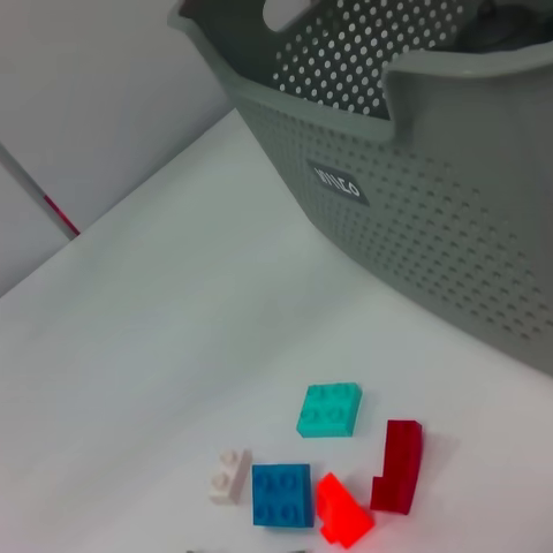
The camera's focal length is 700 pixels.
(1) How far should the jaws open to grab the teal block at (330, 409) in centimetres? Number only.
Solution: 3.3
(2) Where along the depth axis is the bin at (410, 197), counting from the camera in centimetres? Number only.
Solution: 30.9
